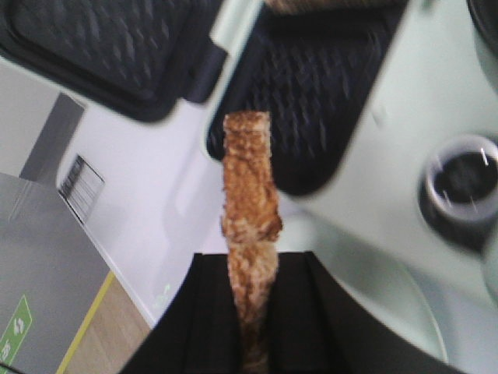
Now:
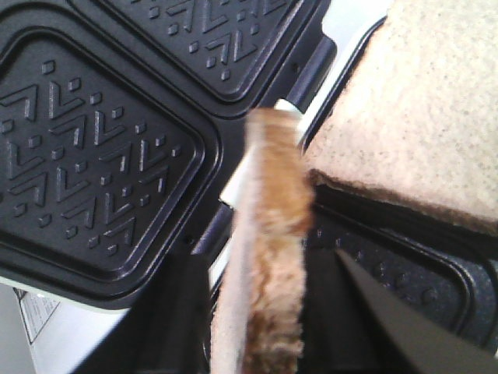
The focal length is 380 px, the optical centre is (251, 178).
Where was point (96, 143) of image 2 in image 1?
out of view
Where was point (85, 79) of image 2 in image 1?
out of view
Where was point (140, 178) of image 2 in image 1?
[152, 25]
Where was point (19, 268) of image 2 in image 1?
[78, 87]
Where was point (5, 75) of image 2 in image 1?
out of view
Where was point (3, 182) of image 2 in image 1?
[59, 23]
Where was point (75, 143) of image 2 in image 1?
out of view
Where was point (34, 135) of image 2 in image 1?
out of view
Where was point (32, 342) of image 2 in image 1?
[81, 221]
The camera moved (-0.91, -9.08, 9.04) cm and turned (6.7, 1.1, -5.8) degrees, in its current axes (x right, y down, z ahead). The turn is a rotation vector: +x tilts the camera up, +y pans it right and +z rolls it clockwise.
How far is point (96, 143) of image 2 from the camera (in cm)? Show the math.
In image 1: out of view, so can't triangulate
Estimated depth ≈ 20.4 cm
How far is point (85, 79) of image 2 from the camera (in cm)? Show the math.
In image 1: out of view, so can't triangulate
Estimated depth ≈ 19.5 cm
